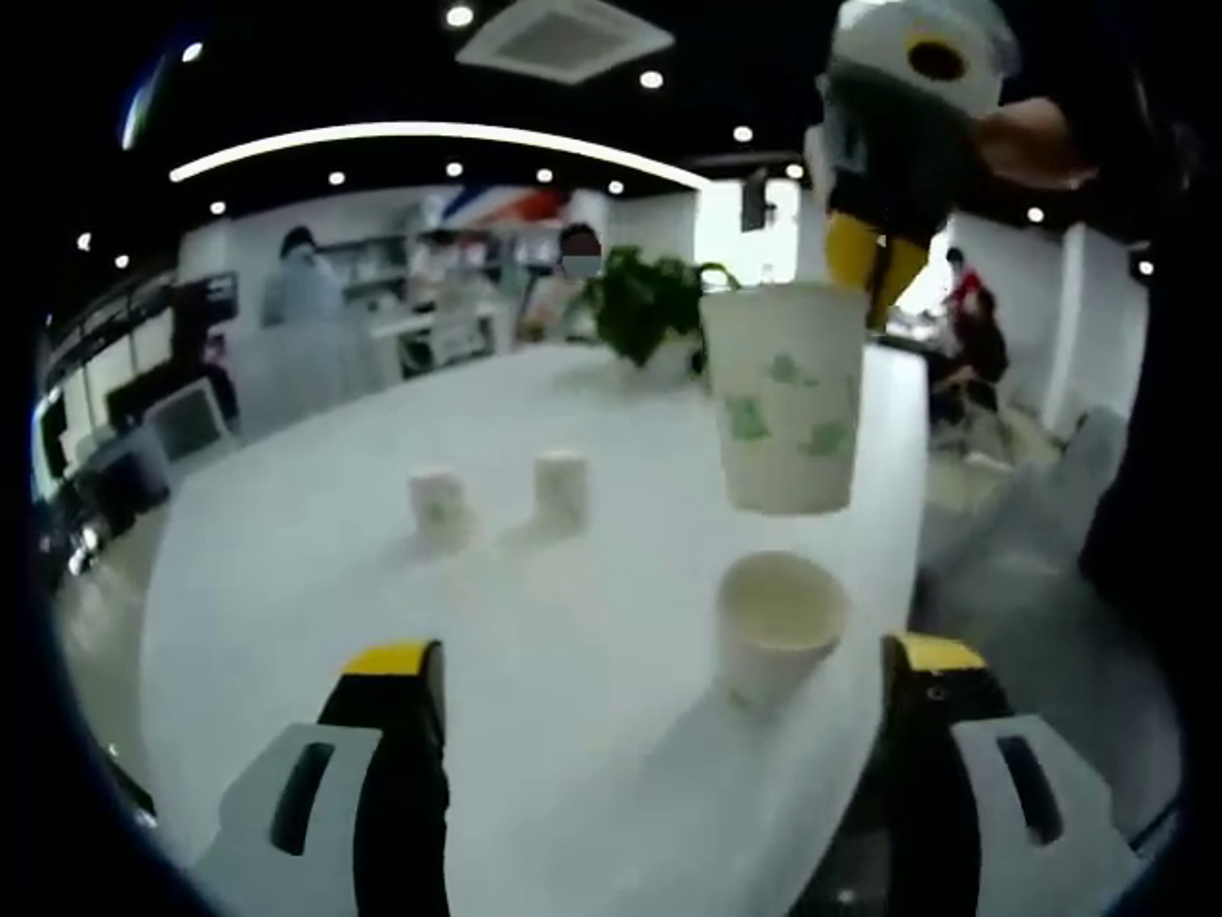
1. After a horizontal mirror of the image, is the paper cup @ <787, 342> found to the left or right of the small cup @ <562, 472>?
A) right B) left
B) left
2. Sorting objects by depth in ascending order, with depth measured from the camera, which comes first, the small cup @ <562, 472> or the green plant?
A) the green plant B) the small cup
B) the small cup
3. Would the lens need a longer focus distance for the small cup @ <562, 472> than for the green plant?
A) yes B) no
B) no
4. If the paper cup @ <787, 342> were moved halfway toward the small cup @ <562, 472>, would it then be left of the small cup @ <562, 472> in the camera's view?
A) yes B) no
B) no
